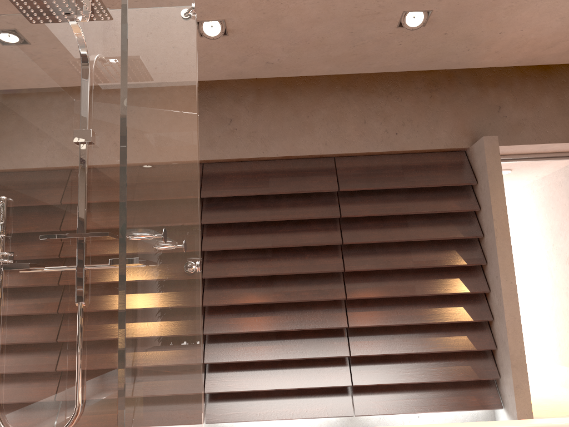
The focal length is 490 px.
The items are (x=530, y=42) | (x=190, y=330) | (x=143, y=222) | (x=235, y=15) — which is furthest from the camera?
(x=530, y=42)

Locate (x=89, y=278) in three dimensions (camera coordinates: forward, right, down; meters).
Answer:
(1.87, -0.74, 0.25)

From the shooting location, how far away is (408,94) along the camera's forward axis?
145 inches

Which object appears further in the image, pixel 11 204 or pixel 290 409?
pixel 290 409

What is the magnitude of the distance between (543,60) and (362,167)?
4.67 feet

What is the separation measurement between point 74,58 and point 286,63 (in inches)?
60.8

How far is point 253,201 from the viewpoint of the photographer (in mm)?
3556

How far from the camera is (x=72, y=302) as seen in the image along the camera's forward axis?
6.09 ft

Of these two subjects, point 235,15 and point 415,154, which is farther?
point 415,154

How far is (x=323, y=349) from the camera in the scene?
3321 millimetres

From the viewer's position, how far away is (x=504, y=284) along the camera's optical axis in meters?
3.20

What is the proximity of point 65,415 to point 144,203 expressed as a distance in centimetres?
109

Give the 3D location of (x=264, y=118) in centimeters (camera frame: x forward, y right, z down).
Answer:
(366, -15, -70)

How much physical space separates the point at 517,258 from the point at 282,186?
189cm

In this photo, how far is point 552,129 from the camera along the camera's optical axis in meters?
3.63

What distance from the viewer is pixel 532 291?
3.72m

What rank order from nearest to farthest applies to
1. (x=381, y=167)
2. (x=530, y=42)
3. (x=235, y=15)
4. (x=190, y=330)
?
(x=190, y=330)
(x=235, y=15)
(x=530, y=42)
(x=381, y=167)

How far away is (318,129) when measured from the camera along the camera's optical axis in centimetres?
364

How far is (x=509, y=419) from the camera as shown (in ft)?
10.4

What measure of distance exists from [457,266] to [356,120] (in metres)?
1.27

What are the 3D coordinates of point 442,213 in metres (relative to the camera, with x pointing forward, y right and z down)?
(3.56, 1.14, 0.00)

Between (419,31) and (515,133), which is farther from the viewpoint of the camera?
(515,133)

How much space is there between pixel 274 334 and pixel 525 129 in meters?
2.36
